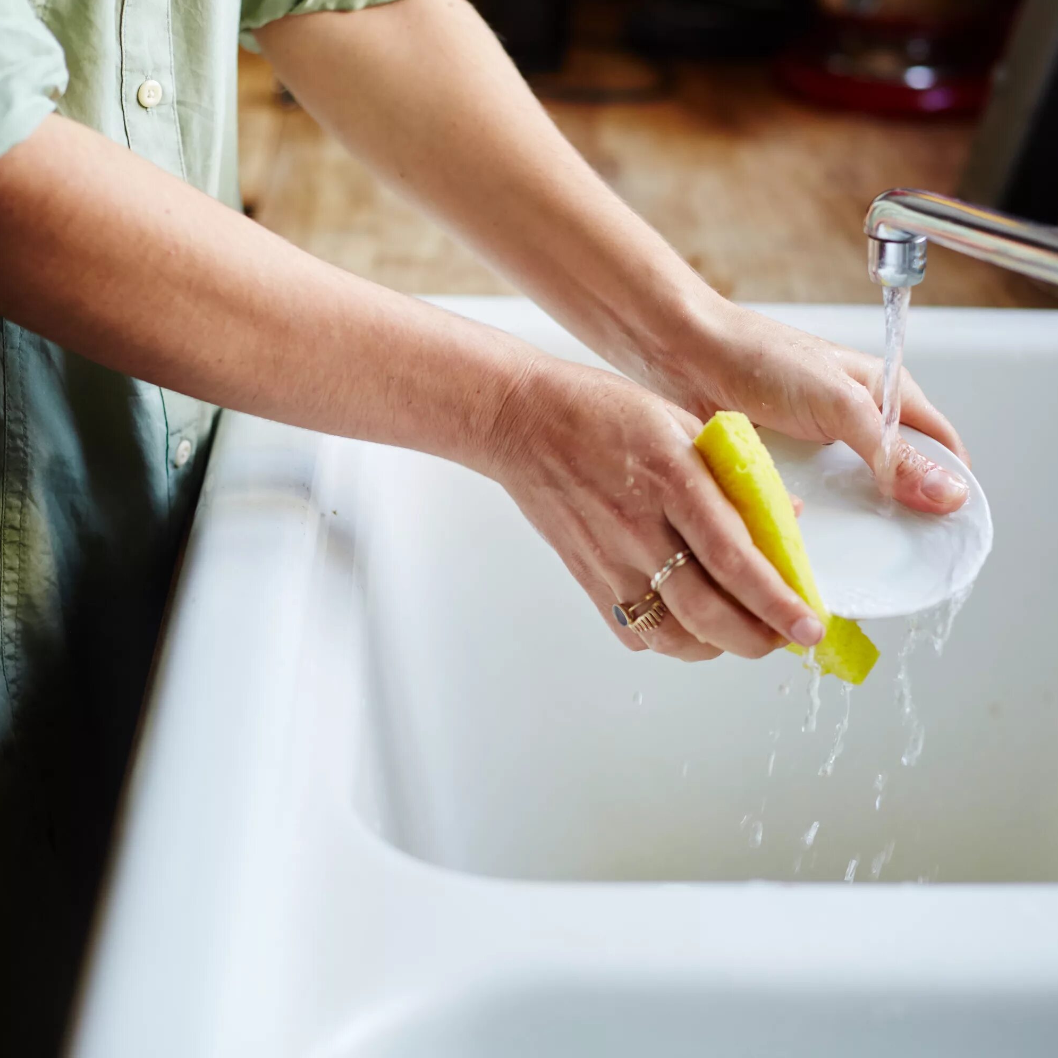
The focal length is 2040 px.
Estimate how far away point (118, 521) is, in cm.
91.3
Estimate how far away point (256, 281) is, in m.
0.78
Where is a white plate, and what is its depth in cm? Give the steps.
Location: (881, 531)
Edges: (760, 432), (972, 583)
Size in the image = √((972 - 760)² + (583 - 432)²) = 260 px
Physical size ≈ 11.0 cm
Distance = focal length · physical size / size in the image = 2040 · 11.0 / 260 = 86.3 cm
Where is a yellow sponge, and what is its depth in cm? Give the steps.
Location: (779, 534)
Edges: (716, 413), (859, 684)
Size in the image = √((859 - 716)² + (684 - 413)²) = 306 px
Physical size ≈ 11.8 cm
Distance = focal length · physical size / size in the image = 2040 · 11.8 / 306 = 78.7 cm
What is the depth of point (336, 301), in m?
0.80
